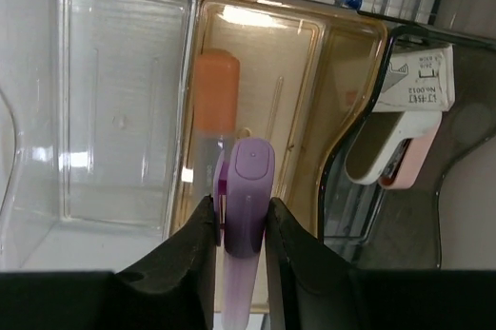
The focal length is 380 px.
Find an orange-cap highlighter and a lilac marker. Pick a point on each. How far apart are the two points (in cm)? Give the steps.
Orange-cap highlighter: pixel (217, 67), depth ≈ 19.6 cm
Lilac marker: pixel (251, 165), depth ≈ 12.1 cm
Offset across the image ≈ 5.1 cm
Depth offset = 19.6 − 12.1 = 7.5 cm
Total distance = √(offset across the image² + depth offset²) = √(5.1² + 7.5²) = 9.1 cm
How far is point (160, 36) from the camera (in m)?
0.204
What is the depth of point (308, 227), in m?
0.217
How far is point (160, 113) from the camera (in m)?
0.221
